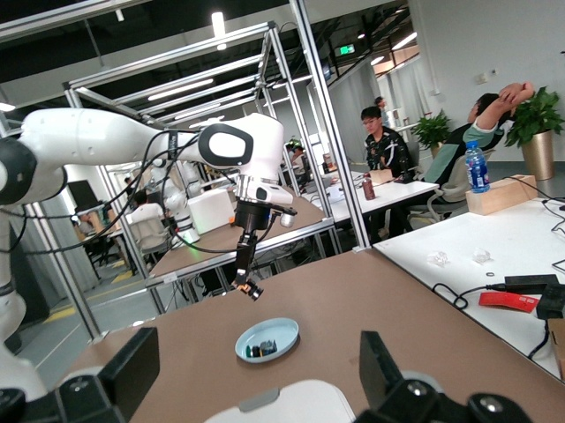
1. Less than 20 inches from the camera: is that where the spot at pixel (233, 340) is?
No
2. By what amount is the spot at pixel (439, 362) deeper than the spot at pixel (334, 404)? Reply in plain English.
9.2 inches farther.
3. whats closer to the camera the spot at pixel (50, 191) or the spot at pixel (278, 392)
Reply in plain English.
Looks like the spot at pixel (278, 392).
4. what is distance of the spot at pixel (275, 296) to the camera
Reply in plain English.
Approximately 48.9 inches.
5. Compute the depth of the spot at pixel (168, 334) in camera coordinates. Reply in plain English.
Around 46.8 inches.
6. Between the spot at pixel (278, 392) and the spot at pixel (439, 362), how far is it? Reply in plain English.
It's about 14.7 inches.
